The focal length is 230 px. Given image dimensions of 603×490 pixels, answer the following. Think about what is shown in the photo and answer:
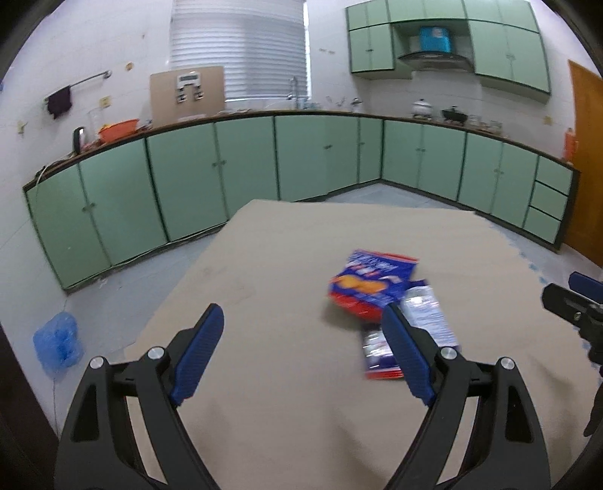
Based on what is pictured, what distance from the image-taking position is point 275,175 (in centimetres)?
164.2

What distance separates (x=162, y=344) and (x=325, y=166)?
1907 millimetres

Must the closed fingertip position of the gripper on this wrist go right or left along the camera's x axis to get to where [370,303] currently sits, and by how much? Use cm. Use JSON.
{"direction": "right", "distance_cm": 6.3}

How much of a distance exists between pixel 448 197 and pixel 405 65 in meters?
1.626

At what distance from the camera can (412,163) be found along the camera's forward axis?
2.101 metres

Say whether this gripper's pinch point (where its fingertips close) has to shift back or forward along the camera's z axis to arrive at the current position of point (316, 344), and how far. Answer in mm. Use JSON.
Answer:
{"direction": "forward", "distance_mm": 75}

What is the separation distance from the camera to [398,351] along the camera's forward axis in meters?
0.089

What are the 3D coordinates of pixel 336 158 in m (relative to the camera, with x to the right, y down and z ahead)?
(0.288, -0.792, 1.941)

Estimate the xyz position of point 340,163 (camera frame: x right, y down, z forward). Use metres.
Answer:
(0.325, -0.764, 1.991)

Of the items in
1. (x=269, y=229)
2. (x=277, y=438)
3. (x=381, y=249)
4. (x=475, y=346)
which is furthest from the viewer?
(x=269, y=229)

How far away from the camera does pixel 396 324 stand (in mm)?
96

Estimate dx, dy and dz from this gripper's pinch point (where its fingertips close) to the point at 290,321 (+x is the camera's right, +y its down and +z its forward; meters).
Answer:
(-0.014, 0.042, 0.101)

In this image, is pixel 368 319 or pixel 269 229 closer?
pixel 368 319

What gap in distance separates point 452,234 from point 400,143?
7.188ft

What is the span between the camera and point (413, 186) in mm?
2211

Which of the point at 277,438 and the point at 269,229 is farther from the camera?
the point at 269,229

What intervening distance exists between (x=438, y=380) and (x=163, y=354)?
98 millimetres

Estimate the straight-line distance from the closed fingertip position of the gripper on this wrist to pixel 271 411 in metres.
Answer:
0.099

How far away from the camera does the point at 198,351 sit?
0.080 meters

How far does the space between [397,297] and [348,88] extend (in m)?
2.959

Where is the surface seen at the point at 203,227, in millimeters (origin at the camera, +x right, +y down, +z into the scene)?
(-678, -134, 1457)

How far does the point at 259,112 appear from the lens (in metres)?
1.365

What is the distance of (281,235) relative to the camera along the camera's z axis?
39.2cm

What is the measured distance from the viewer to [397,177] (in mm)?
2323

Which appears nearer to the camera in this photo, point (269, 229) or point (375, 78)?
point (269, 229)

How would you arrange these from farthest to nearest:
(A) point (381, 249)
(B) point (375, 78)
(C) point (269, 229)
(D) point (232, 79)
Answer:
(B) point (375, 78)
(D) point (232, 79)
(C) point (269, 229)
(A) point (381, 249)
